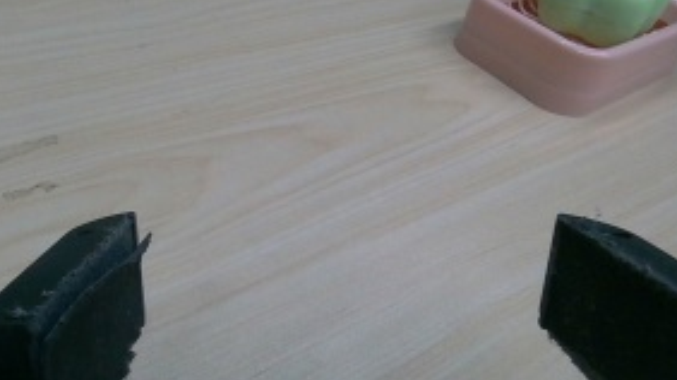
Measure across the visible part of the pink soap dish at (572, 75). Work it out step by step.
Real size ≈ 12.3 cm
Opposite edges: (461, 29), (672, 64)
Apparent size = sqrt((672 - 461)^2 + (64 - 29)^2) = 214 px
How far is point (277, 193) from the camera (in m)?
0.203
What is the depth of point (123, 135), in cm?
21.6
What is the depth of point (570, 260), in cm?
9.0
